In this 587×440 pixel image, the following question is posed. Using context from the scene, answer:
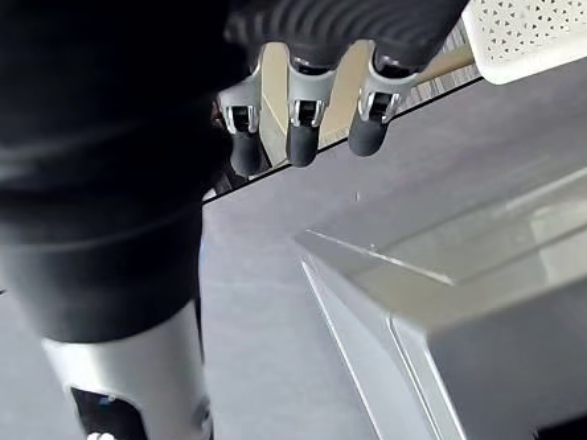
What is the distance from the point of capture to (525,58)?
43.1cm

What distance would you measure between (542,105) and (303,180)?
0.444 m

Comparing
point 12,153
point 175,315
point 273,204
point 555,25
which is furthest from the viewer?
point 273,204

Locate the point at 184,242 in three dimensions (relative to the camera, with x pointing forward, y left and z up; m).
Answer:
(0.064, 0.018, -0.004)

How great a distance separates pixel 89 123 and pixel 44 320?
0.034 m

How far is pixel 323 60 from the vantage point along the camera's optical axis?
5.85 inches

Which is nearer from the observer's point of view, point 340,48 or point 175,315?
point 175,315

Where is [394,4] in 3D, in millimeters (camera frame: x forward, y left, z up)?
(77, -19, 42)

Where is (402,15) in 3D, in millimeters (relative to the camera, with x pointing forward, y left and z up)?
(81, -22, 41)

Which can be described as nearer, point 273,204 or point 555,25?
point 555,25

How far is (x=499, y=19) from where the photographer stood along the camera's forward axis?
1.468ft

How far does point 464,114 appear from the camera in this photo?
2.324 ft

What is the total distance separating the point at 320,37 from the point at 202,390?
0.079 metres

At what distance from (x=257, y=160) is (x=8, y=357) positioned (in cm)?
70.6

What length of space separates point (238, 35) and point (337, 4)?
0.066ft

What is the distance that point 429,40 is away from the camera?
9.3cm

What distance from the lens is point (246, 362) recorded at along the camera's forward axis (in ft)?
2.421

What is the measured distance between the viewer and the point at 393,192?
0.710 m

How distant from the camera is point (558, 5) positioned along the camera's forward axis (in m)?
0.411

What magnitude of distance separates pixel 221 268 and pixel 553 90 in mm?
668

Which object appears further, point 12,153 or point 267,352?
point 267,352

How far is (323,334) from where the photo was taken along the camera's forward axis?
0.742m

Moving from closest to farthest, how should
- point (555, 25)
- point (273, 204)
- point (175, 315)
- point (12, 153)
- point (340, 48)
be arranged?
point (12, 153) → point (175, 315) → point (340, 48) → point (555, 25) → point (273, 204)
